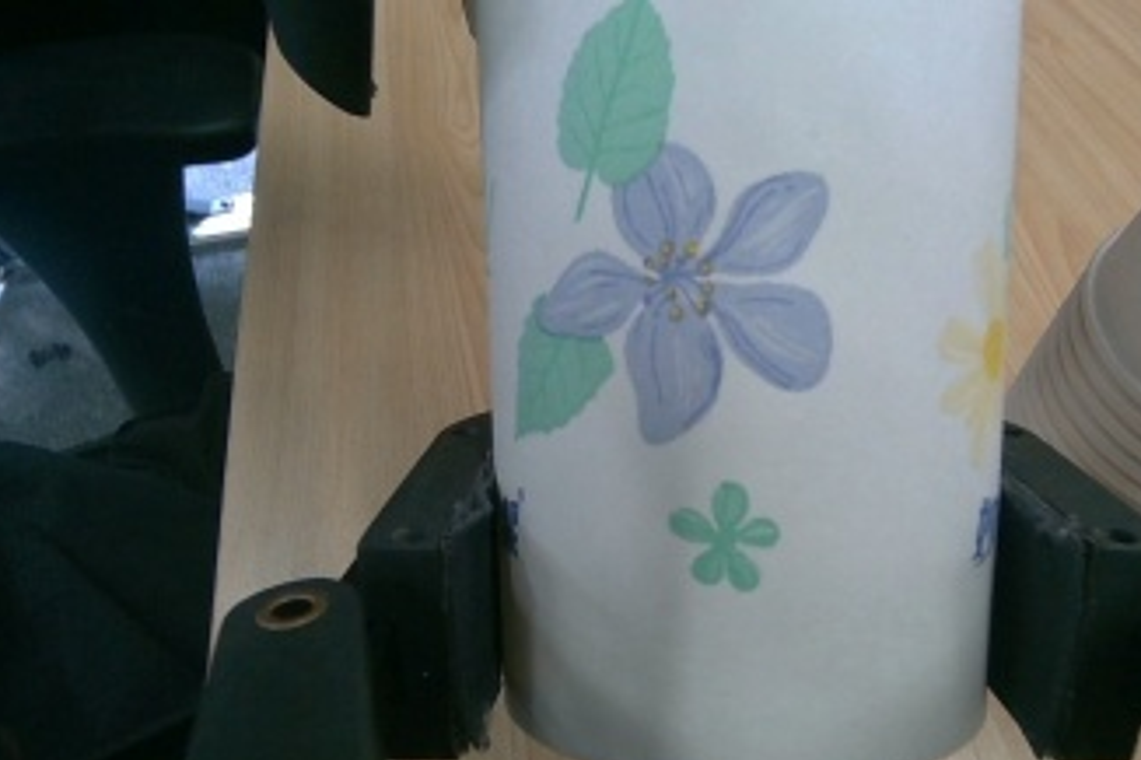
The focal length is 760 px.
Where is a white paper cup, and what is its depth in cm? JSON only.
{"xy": [750, 148], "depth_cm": 6.3}
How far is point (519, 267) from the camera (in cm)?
7.4
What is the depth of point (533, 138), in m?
0.071
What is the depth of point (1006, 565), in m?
0.083
